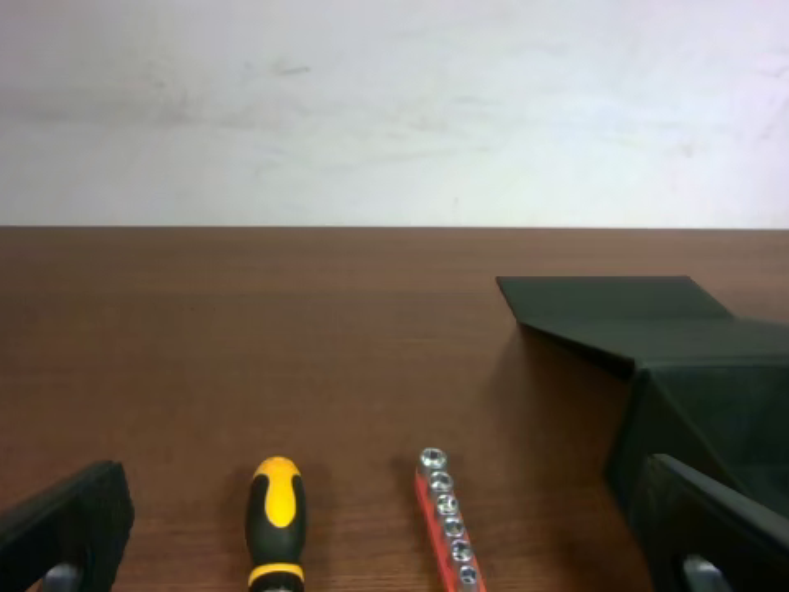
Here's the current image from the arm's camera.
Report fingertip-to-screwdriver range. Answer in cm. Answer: 17.7 cm.
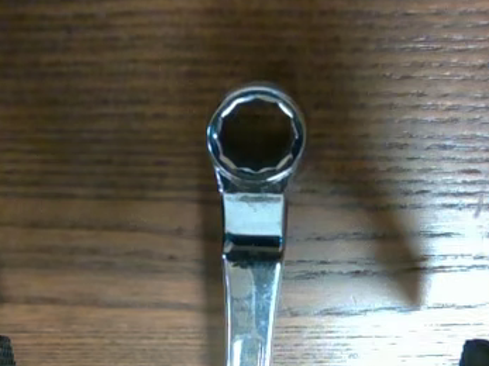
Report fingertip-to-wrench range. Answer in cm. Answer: 3.7 cm.
